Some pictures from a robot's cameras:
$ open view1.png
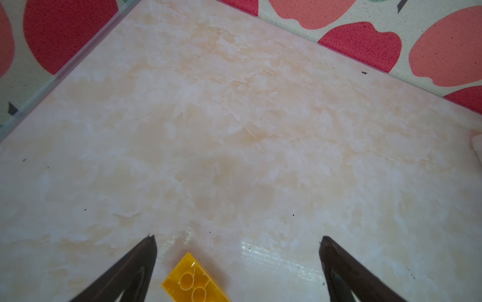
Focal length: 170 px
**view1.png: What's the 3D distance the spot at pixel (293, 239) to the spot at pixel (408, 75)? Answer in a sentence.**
The distance of the spot at pixel (293, 239) from the spot at pixel (408, 75) is about 47.1 cm.

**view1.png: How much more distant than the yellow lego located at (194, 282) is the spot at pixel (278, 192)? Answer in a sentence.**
From the viewpoint, the spot at pixel (278, 192) is farther than the yellow lego located at (194, 282) by approximately 6.9 cm.

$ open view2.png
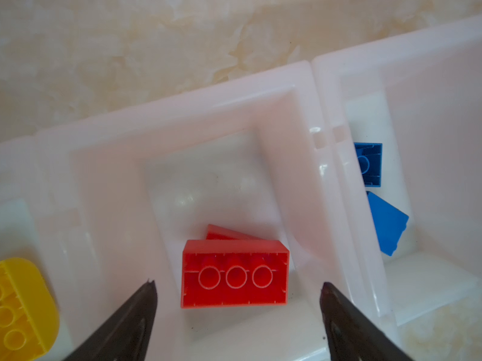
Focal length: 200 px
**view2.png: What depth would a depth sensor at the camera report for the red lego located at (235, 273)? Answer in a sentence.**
From the lens, the red lego located at (235, 273) is about 12.4 cm away.

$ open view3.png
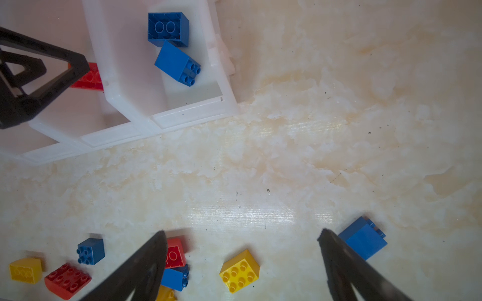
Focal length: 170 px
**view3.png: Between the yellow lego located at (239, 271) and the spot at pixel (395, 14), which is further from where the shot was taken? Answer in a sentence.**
From the camera's viewpoint, the farther of the spot at pixel (395, 14) and the yellow lego located at (239, 271) is the yellow lego located at (239, 271).

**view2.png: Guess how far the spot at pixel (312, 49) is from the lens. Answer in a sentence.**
The camera's distance to the spot at pixel (312, 49) comes out to 17.4 cm.

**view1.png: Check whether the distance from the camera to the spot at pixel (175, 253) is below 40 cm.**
yep

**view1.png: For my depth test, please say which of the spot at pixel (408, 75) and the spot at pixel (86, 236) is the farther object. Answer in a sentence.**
Between the spot at pixel (408, 75) and the spot at pixel (86, 236), the one lying at greater depth is the spot at pixel (408, 75).

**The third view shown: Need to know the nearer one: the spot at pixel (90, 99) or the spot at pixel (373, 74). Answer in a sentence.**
Between the spot at pixel (90, 99) and the spot at pixel (373, 74), the one closer to the camera is the spot at pixel (373, 74).

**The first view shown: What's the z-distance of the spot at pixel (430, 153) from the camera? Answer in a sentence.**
From the lens, the spot at pixel (430, 153) is about 30.7 cm away.

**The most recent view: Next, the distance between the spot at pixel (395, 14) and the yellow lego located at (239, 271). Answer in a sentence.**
The segment joining the spot at pixel (395, 14) and the yellow lego located at (239, 271) has a length of 34.8 cm.

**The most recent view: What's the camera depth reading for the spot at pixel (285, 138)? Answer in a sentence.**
The distance from the camera to the spot at pixel (285, 138) is 22.3 cm.

